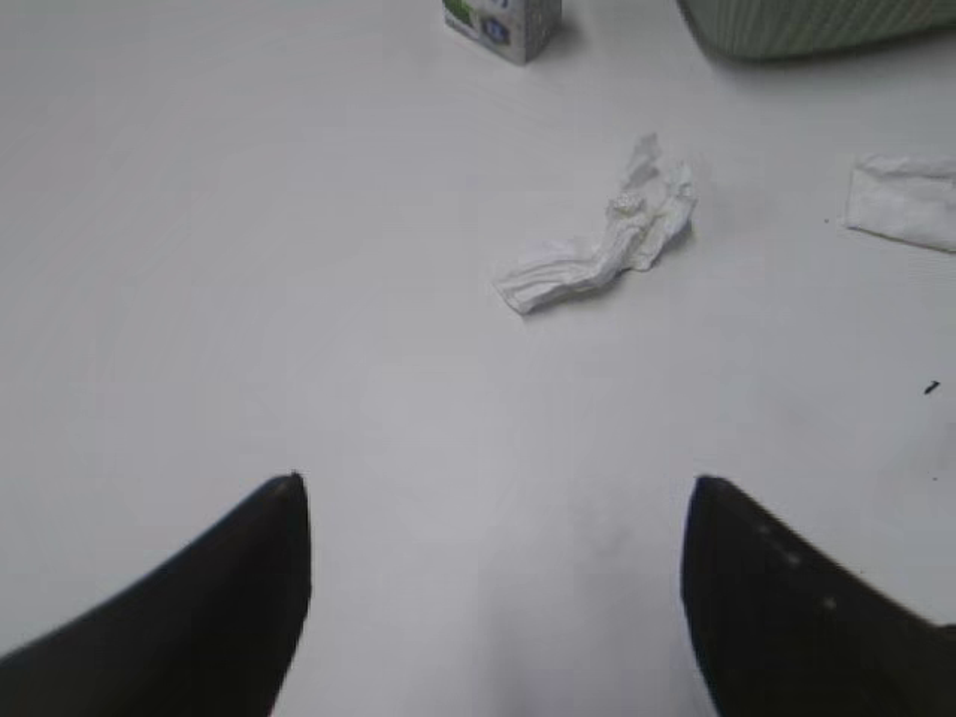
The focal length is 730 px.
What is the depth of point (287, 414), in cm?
35.5
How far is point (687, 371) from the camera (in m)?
0.35
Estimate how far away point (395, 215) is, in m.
0.40
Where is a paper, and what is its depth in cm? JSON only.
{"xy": [649, 212], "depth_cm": 36.7}
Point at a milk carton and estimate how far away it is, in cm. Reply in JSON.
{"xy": [516, 29], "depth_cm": 40.3}
